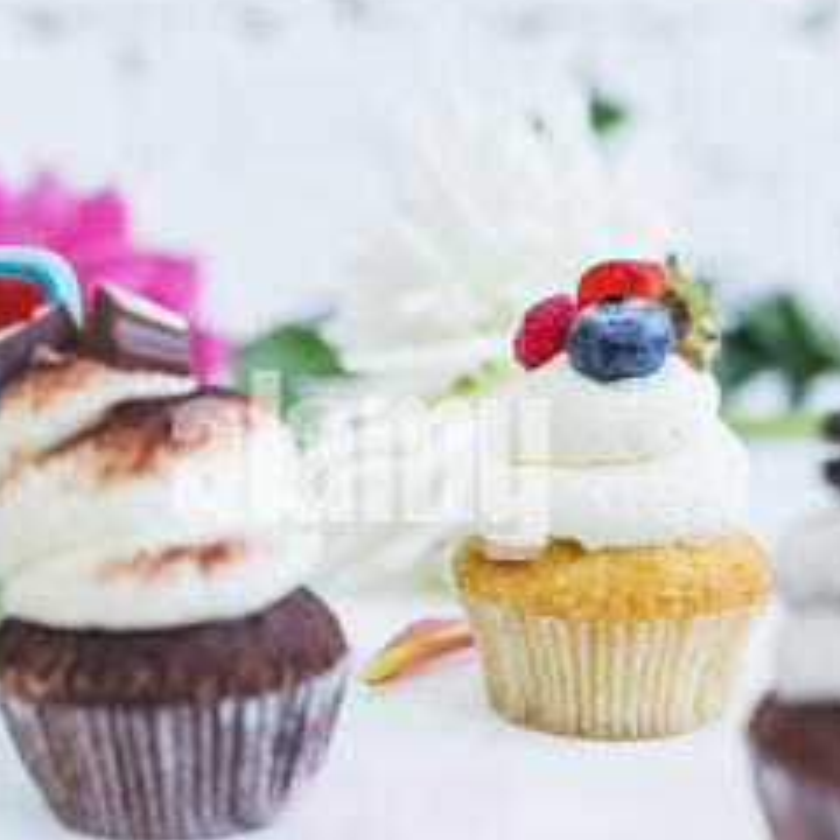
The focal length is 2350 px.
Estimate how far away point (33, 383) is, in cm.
45.6
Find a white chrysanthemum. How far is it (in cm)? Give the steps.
Pixel: (477, 278)
Edges: (320, 575), (575, 89)
Size in the image = √((575 − 320)² + (575 − 89)²) = 549 px
Actual size ≈ 14.2 cm
Depth = focal length × actual size ÷ size in the image = 2350 × 14.2 ÷ 549 = 60.8 cm
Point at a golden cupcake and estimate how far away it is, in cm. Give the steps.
Pixel: (614, 519)
Edges: (603, 736), (624, 260)
Size in the image = √((624 − 603)² + (736 − 260)²) = 476 px
Actual size ≈ 10.5 cm
Depth = focal length × actual size ÷ size in the image = 2350 × 10.5 ÷ 476 = 51.8 cm
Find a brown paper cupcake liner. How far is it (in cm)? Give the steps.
Pixel: (176, 757)
Edges: (29, 771), (327, 743)
Size in the image = √((327 − 29)² + (771 − 743)²) = 299 px
Actual size ≈ 5.7 cm
Depth = focal length × actual size ÷ size in the image = 2350 × 5.7 ÷ 299 = 44.8 cm
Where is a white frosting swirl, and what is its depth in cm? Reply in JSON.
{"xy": [141, 512], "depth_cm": 44.2}
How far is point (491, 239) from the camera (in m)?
0.601
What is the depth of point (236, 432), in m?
0.455
